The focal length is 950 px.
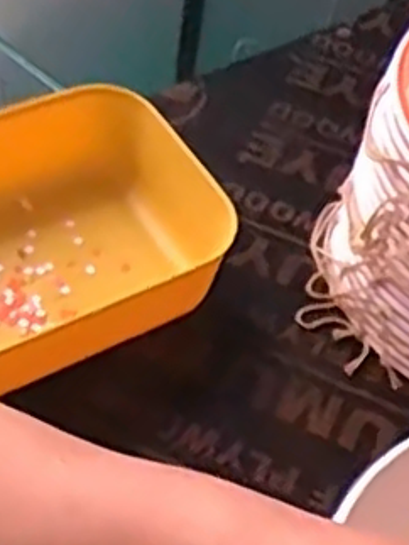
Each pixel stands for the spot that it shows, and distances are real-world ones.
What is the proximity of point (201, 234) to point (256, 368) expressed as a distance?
2.99 inches

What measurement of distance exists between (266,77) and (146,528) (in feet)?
1.416

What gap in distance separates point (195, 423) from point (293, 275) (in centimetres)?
11.2

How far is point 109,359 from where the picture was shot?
0.490 metres

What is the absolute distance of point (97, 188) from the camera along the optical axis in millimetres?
559

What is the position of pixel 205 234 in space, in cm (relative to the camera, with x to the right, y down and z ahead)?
(0.0, -2.0, 50.5)

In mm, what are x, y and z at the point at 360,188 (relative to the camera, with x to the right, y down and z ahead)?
(82, -44, 509)

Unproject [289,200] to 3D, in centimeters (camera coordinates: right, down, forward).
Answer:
(5.1, -4.3, 58.4)

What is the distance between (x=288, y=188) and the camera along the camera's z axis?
58.9cm

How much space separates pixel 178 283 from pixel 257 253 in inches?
3.57

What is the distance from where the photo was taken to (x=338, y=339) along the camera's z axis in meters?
0.516

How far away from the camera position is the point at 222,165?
23.47 inches

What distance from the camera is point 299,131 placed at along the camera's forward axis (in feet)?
2.022

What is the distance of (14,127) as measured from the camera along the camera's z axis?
20.82 inches

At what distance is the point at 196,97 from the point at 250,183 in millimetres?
78

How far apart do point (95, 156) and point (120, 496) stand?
31.2cm

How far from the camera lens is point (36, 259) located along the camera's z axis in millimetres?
527

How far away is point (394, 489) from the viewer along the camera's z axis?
1.053 feet
